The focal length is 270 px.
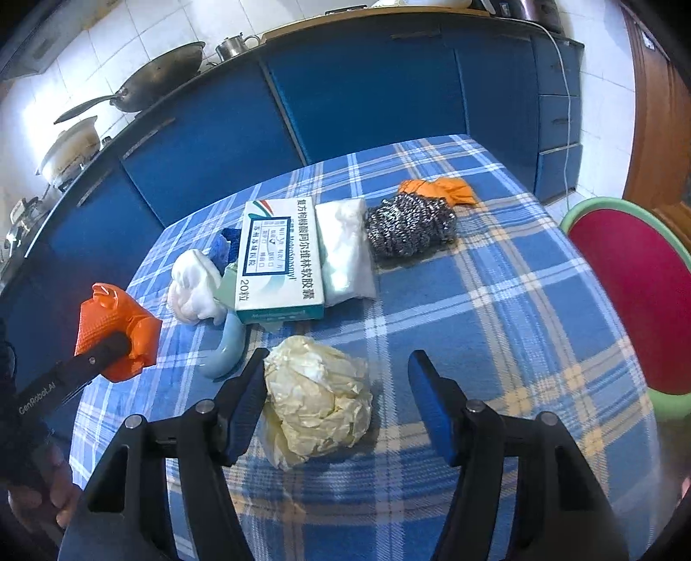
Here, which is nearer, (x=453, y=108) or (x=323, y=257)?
(x=323, y=257)

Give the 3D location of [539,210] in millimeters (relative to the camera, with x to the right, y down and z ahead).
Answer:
(167, -64, 173)

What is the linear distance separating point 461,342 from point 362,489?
0.301ft

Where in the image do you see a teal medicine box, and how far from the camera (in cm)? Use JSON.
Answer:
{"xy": [279, 263], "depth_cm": 15.2}

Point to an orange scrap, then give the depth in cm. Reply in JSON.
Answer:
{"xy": [441, 190], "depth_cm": 19.2}

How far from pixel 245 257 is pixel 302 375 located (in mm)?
84

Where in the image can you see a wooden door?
(661, 108)

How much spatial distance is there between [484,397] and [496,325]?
0.04 meters

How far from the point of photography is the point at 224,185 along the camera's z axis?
1.758ft

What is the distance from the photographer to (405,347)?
142mm

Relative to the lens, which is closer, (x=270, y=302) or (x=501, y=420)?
(x=501, y=420)

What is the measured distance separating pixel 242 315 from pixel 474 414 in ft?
0.40

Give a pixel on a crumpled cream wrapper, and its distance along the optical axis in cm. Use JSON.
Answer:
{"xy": [318, 399], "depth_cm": 9.7}

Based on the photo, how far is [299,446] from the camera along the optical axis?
3.65 inches

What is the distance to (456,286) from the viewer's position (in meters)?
0.16

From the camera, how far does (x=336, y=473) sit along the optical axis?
0.349 feet

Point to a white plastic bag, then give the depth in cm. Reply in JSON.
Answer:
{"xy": [346, 253], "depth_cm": 15.6}

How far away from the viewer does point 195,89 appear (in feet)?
1.20

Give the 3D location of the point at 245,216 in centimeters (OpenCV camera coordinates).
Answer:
(-6.8, -4.8, 17.1)

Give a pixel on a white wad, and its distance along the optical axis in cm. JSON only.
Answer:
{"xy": [192, 287], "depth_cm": 19.3}

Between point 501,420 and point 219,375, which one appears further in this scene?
point 219,375

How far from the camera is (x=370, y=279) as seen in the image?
0.540 ft

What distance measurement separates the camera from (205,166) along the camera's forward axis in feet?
1.61
